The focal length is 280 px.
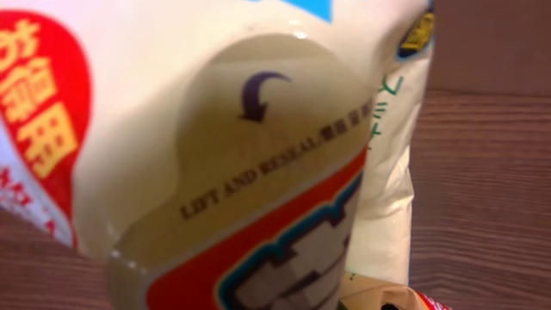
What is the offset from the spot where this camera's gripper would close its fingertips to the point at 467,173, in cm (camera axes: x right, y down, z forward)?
(16.0, -1.9, 13.3)

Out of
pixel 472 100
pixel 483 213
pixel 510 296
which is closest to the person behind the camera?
pixel 510 296

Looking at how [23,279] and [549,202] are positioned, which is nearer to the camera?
[23,279]

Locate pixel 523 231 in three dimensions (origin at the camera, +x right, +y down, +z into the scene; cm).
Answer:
(18.8, 5.8, 20.8)

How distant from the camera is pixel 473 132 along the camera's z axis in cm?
24.4

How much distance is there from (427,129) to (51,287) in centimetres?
31.8

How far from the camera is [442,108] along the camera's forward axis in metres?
0.254

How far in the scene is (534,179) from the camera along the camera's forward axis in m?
0.225

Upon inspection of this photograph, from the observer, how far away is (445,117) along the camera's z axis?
0.820ft

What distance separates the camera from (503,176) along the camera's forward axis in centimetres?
22.7

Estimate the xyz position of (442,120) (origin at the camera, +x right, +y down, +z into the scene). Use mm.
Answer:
(152, -30, 249)

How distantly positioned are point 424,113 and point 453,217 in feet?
0.310

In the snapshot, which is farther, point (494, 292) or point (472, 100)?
point (472, 100)

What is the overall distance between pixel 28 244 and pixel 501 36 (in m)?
0.400

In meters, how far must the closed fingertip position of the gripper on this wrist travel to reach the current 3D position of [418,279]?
0.154

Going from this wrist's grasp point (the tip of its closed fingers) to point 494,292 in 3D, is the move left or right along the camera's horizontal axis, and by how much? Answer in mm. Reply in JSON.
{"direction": "right", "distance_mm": 154}

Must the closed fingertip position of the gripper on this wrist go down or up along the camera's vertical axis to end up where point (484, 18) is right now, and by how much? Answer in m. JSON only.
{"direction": "up", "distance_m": 0.142}

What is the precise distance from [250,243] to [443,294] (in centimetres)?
21.1

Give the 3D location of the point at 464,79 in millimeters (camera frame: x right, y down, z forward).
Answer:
(177, -69, 257)

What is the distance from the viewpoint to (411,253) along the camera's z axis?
0.203 m

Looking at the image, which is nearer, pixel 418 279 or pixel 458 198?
pixel 418 279

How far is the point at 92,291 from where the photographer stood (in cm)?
19.3

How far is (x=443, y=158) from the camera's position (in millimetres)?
233

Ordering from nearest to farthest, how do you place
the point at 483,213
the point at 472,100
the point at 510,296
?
the point at 510,296
the point at 483,213
the point at 472,100

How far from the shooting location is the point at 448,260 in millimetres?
200

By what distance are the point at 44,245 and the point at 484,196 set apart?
340 mm

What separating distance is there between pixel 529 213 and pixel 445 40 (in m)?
0.150
